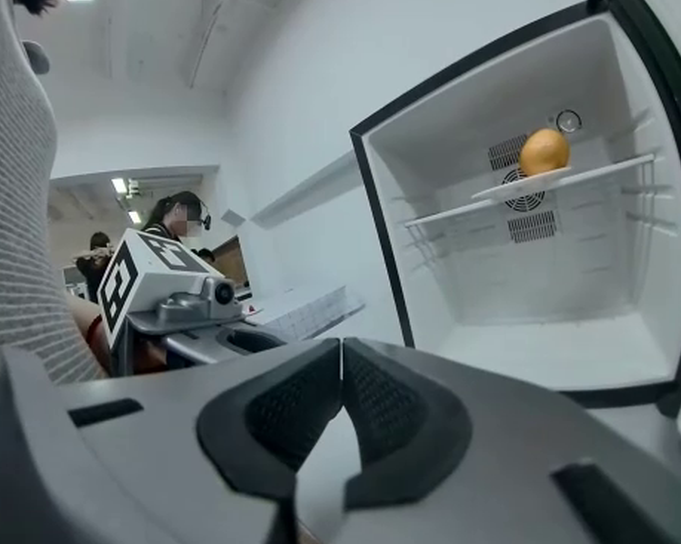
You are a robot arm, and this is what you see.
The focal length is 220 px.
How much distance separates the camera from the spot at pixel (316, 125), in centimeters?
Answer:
126.2 cm
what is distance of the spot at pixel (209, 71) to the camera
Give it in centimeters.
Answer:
178.9 cm
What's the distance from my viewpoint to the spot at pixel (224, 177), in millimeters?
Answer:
2259 mm
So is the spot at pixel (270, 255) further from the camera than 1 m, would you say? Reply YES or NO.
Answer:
YES
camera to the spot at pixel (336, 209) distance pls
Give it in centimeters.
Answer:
152.9 cm
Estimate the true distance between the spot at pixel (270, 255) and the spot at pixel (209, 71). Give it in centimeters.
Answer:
243.5 cm
